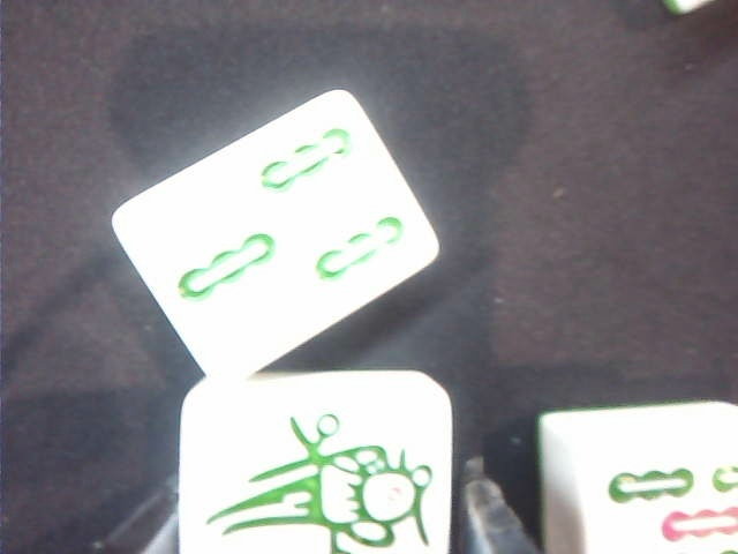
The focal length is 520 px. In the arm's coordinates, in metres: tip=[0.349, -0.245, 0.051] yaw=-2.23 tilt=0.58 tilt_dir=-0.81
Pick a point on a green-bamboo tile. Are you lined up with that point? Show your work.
Green-bamboo tile: at (277, 232)
Going straight down, the gripper lands at: (327, 488)
Offset right in the image ≈ -0.010 m
Offset up in the image ≈ 0.044 m
Image right, in the arm's axes = (cos(yaw), sin(yaw)) = (cos(-2.23), sin(-2.23)) = (-0.612, -0.790)
Image up, in the arm's axes = (-sin(yaw), cos(yaw)) = (0.790, -0.612)
Move = offset right × image right + offset up × image up = -0.010 × (-0.612, -0.790) + 0.044 × (0.790, -0.612) = (0.041, -0.019) m
New position = tip + move = (0.349, -0.245) + (0.041, -0.019) = (0.390, -0.264) m
Length of the move = √(0.041² + (-0.019)²) = 0.045 m
Lined up (within 0.02 m)? 0.045 ≥ 0.02, so no
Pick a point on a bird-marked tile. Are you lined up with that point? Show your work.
Bird-marked tile: at (318, 473)
Going straight down, the gripper lands at: (327, 488)
Offset right in the image ≈ -0.002 m
Offset up in the image ≈ 0.006 m
Image right, in the arm's axes = (cos(yaw), sin(yaw)) = (cos(-2.23), sin(-2.23)) = (-0.612, -0.790)
Image up, in the arm's axes = (-sin(yaw), cos(yaw)) = (0.790, -0.612)
Move = offset right × image right + offset up × image up = -0.002 × (-0.612, -0.790) + 0.006 × (0.790, -0.612) = (0.006, -0.002) m
New position = tip + move = (0.349, -0.245) + (0.006, -0.002) = (0.355, -0.247) m
Length of the move = √(0.006² + (-0.002)²) = 0.006 m
Lined up (within 0.02 m)? 0.006 < 0.02, so yes
